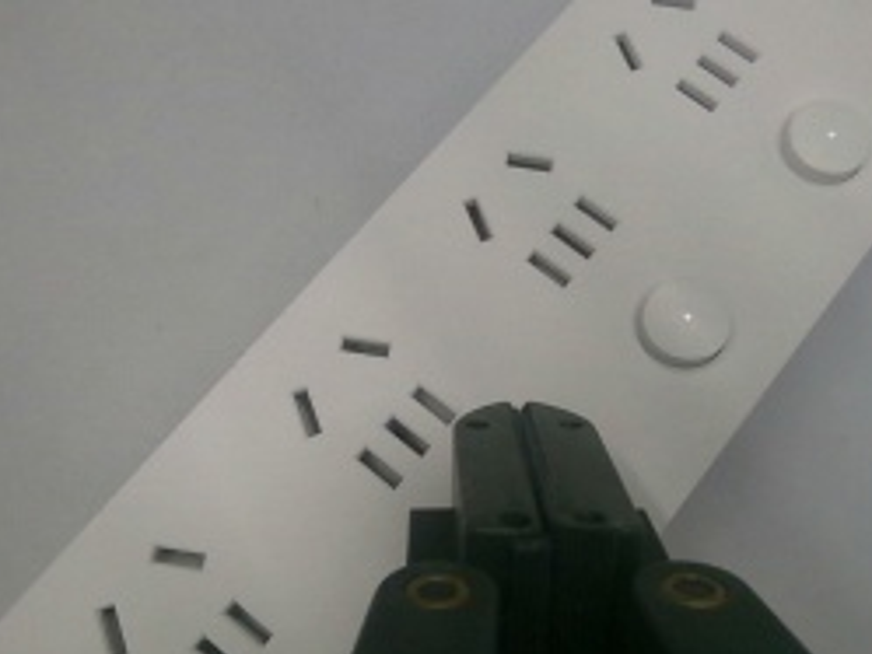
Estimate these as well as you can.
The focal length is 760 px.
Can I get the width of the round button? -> around 14 mm
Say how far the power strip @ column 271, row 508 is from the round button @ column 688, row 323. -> around 71 mm
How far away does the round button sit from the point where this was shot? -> around 120 mm
